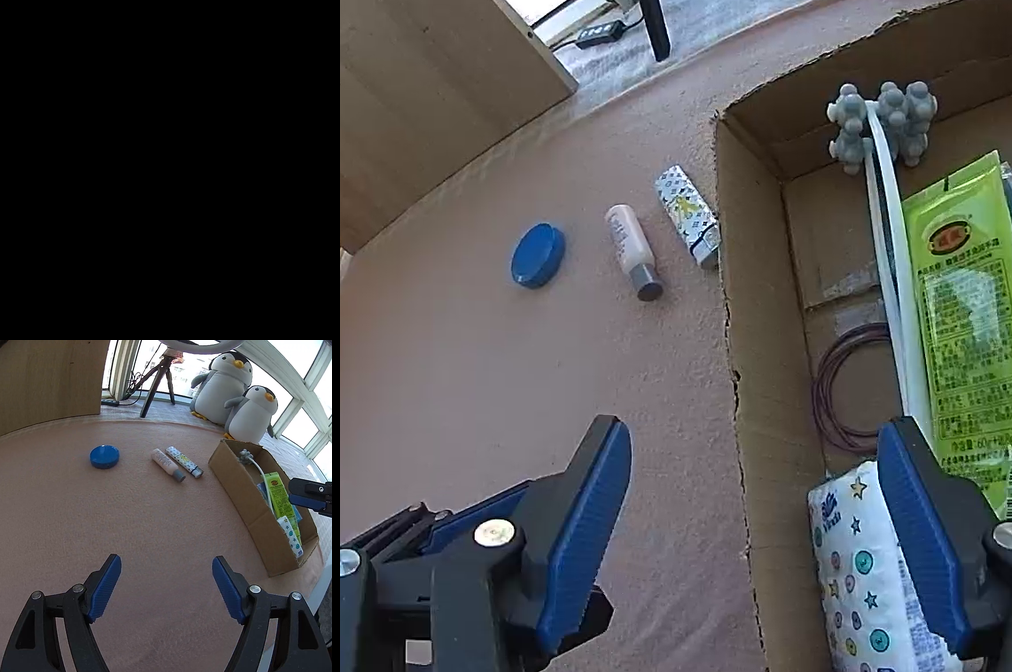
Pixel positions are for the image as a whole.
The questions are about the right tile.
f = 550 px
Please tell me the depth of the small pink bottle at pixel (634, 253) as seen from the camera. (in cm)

32.0 centimetres

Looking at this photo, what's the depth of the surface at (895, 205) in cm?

18.3 centimetres

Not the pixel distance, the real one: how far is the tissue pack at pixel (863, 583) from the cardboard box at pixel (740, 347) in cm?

9.5 centimetres

